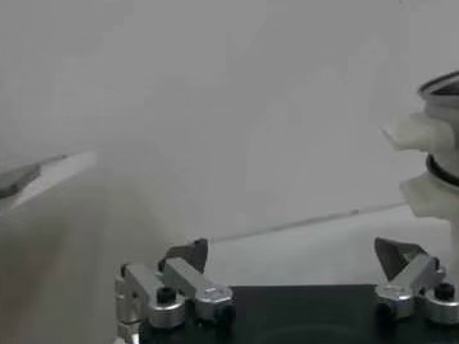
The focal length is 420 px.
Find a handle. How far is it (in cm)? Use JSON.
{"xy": [421, 133], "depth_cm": 34.5}
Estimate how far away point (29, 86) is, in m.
0.717
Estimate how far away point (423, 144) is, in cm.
34.1
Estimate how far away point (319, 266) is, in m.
0.569
